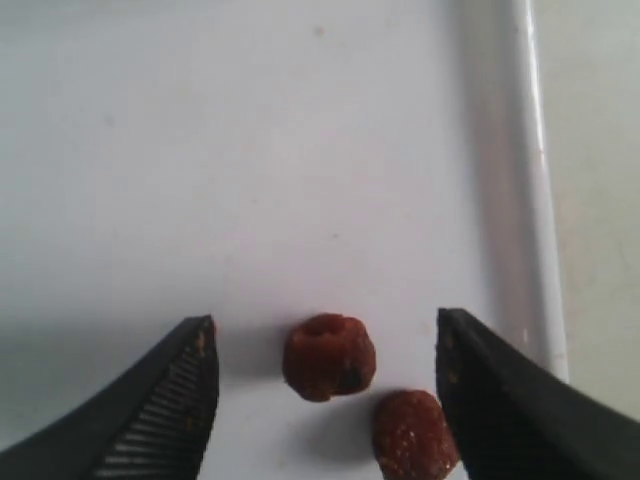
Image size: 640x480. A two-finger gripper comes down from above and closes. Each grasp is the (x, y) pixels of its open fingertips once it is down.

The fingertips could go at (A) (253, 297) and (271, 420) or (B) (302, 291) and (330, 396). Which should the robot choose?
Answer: B

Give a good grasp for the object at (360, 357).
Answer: [[309, 282], [334, 401]]

